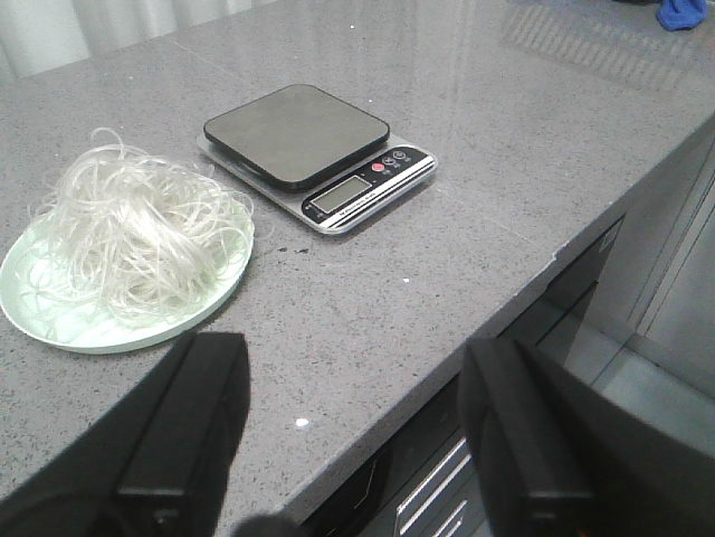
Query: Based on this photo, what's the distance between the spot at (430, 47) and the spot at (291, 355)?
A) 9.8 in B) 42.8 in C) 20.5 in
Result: C)
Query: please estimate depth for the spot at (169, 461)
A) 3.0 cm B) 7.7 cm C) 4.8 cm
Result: B)
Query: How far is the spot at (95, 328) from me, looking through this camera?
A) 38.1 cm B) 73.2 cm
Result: A)
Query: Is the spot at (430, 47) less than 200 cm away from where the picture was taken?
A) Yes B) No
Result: A)
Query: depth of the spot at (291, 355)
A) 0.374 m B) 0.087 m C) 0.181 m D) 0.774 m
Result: A)
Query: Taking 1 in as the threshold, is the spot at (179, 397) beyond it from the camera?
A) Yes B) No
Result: A)
